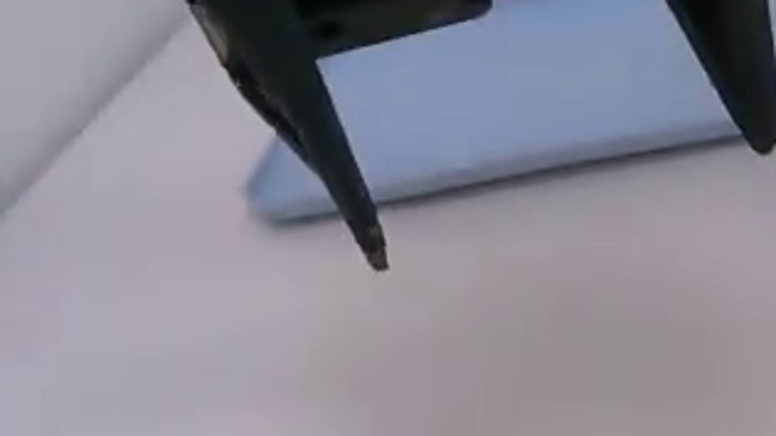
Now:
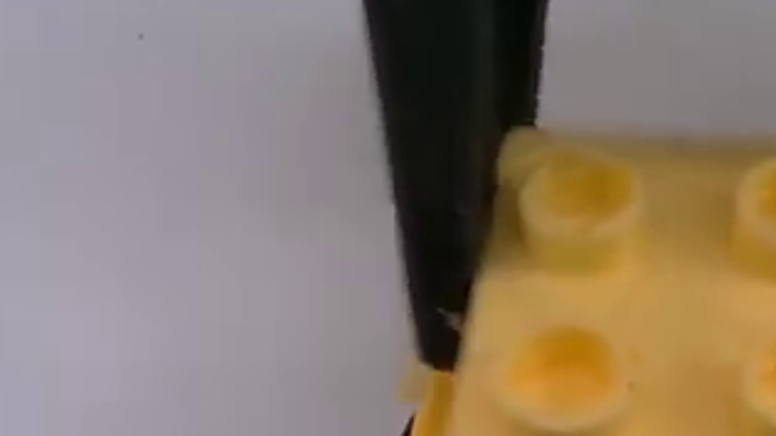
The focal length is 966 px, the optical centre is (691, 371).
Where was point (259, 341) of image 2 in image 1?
out of view
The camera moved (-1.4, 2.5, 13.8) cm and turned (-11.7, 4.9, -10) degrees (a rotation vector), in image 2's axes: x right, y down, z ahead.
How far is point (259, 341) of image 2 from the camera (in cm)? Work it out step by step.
Same point in image 1: out of view, so can't triangulate
Depth ≈ 14.1 cm
